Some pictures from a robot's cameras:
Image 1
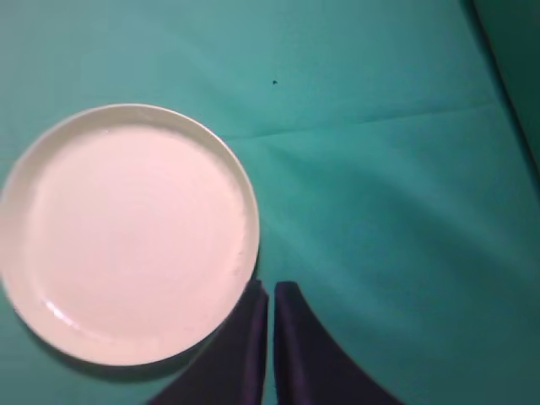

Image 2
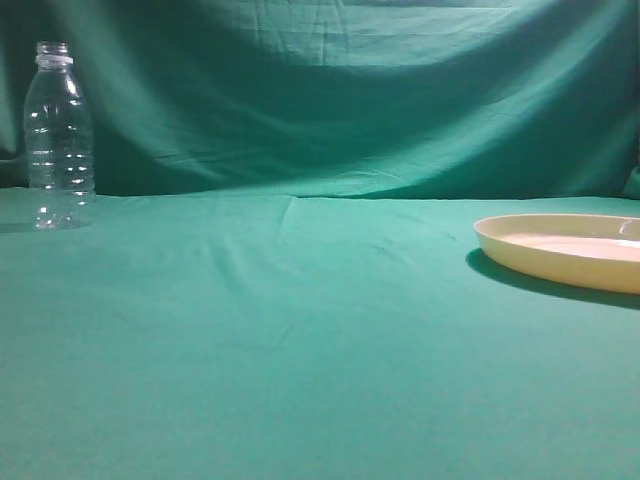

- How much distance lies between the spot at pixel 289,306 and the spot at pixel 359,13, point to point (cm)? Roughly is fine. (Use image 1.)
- Straight line: 32 centimeters.
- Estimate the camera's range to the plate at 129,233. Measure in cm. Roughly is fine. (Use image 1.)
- Its depth is about 32 centimeters.
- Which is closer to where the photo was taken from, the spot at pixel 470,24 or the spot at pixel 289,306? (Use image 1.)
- The closer one is the spot at pixel 289,306.
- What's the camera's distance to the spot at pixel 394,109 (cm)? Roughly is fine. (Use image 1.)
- Around 34 centimeters.
